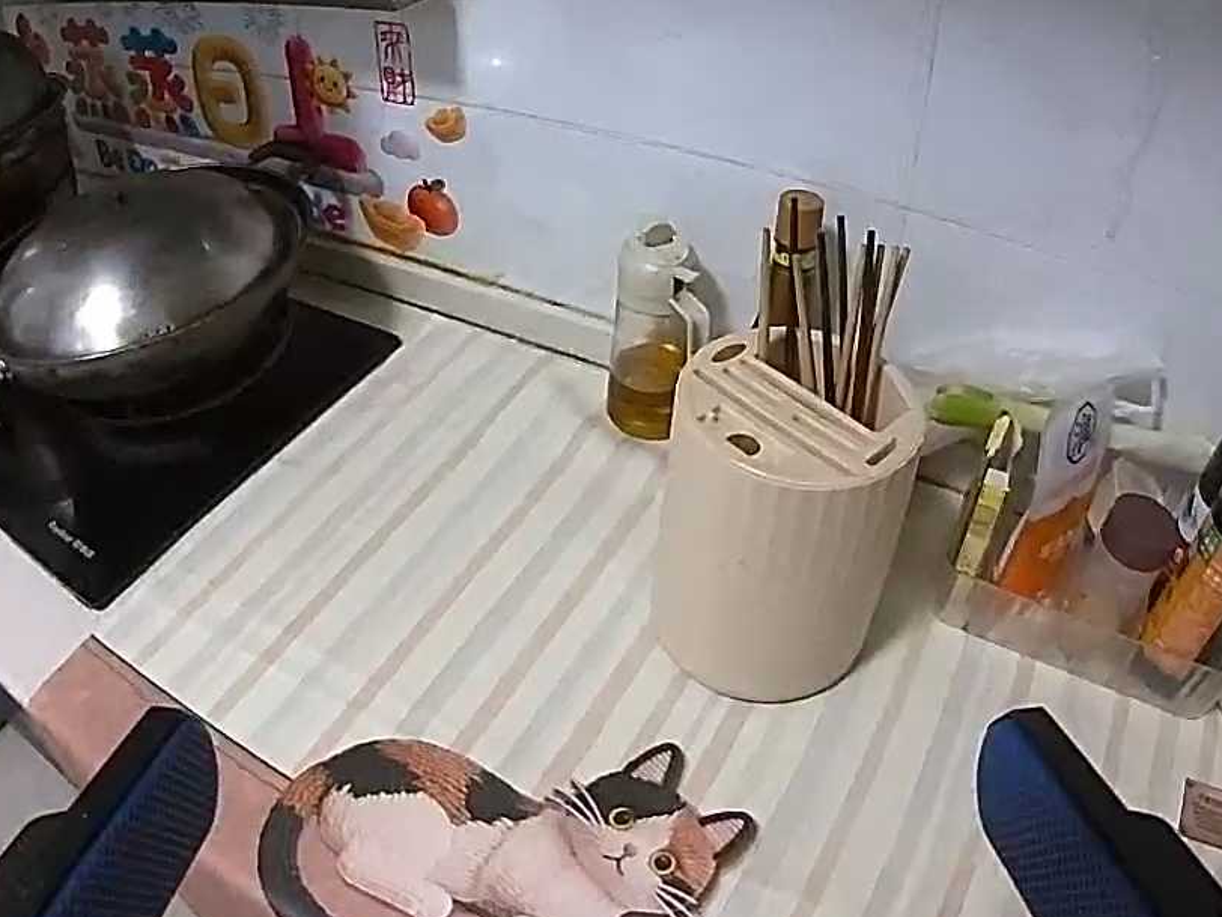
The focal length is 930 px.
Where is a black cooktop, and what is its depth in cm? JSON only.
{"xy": [97, 497], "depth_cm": 73.9}
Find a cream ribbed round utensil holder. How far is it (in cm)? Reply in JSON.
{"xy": [781, 503], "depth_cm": 48.2}
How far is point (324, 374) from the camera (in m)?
0.86
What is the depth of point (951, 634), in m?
0.64
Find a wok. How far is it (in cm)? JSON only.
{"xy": [146, 294], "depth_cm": 71.5}
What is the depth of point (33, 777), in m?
1.32
